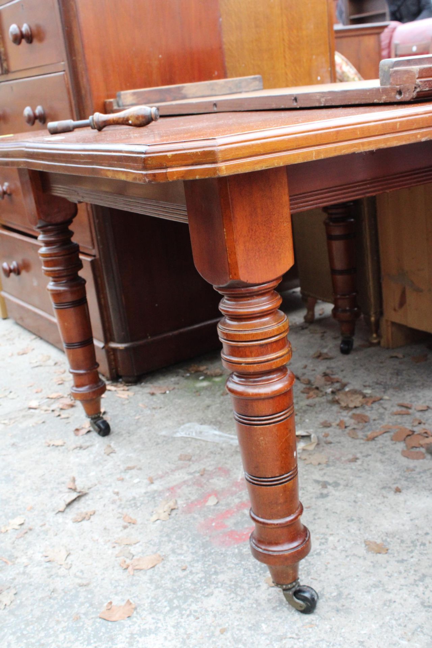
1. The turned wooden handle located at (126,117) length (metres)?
0.12
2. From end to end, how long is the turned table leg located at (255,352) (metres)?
0.67
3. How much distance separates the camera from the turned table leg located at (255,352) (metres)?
1.52
